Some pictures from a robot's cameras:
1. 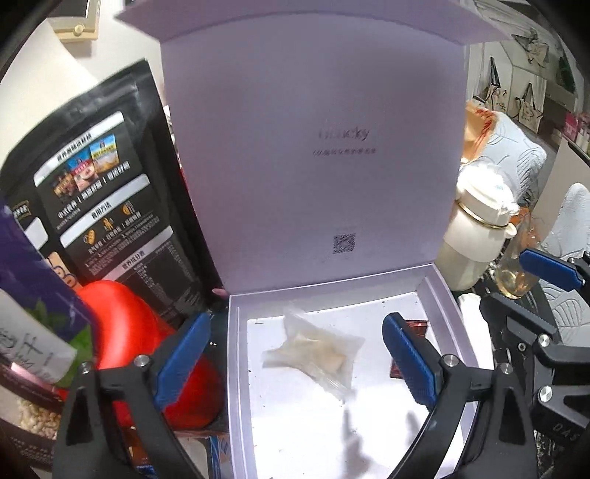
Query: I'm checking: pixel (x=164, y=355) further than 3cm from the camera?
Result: yes
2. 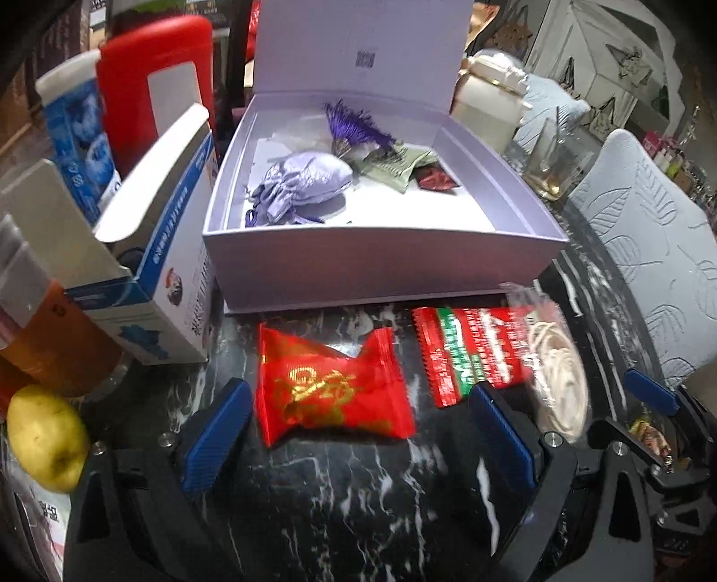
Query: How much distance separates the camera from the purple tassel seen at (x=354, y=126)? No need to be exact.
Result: It's roughly 20cm from the lens.
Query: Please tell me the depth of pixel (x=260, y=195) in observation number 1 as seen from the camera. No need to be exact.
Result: Roughly 15cm.
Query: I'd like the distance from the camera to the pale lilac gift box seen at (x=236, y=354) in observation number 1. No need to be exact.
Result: It's 19cm away.
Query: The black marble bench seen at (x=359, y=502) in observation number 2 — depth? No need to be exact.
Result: The camera is 10cm from the black marble bench seen at (x=359, y=502) in observation number 2.
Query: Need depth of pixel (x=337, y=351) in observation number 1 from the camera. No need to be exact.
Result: I'd estimate 21cm.
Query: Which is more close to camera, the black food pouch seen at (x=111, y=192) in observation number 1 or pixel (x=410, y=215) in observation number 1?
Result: That's the black food pouch seen at (x=111, y=192) in observation number 1.
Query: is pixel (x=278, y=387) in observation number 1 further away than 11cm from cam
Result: yes
